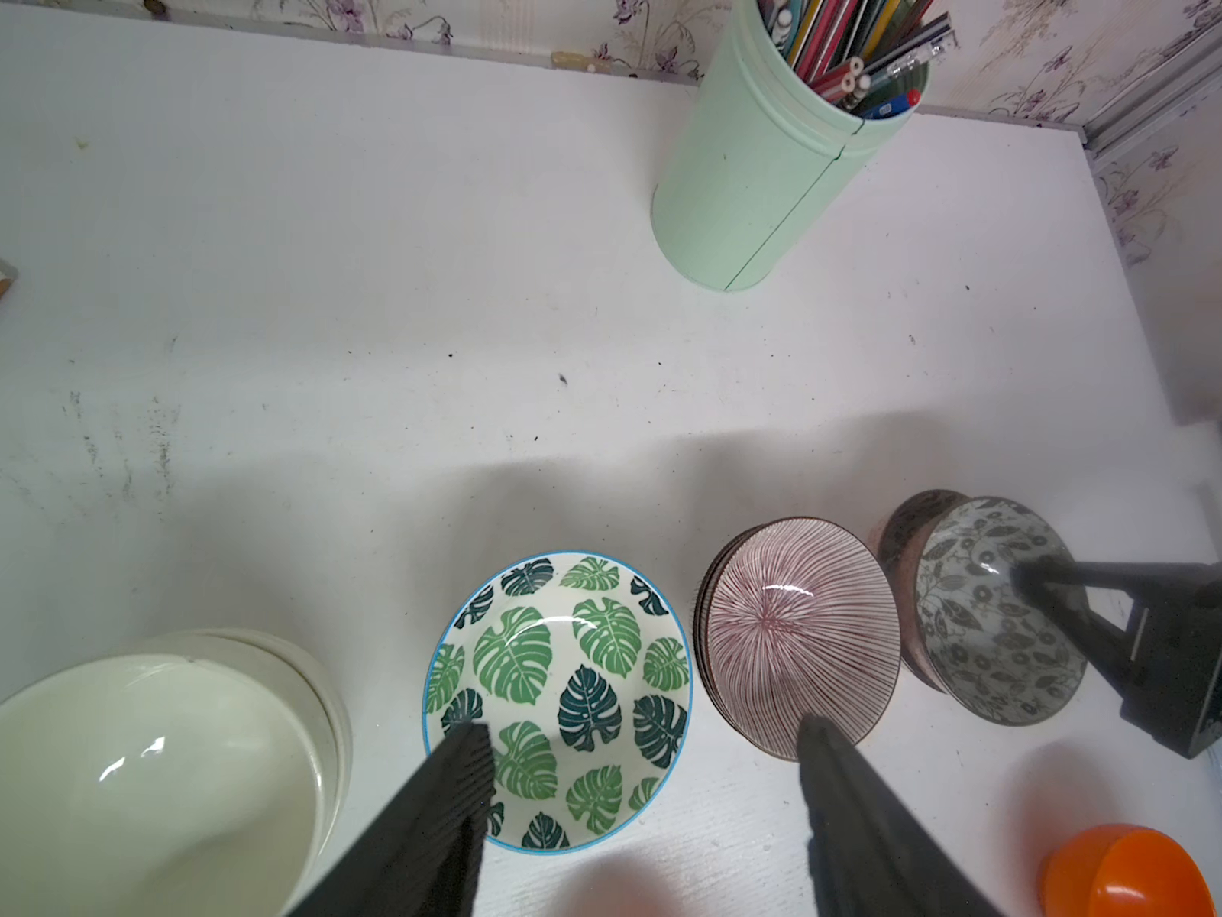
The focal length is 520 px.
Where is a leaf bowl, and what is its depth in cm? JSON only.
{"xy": [562, 663], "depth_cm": 27.8}
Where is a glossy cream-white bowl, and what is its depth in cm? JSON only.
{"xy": [140, 791], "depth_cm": 20.3}
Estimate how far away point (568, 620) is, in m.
0.283
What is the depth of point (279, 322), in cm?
29.5
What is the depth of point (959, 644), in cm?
31.1
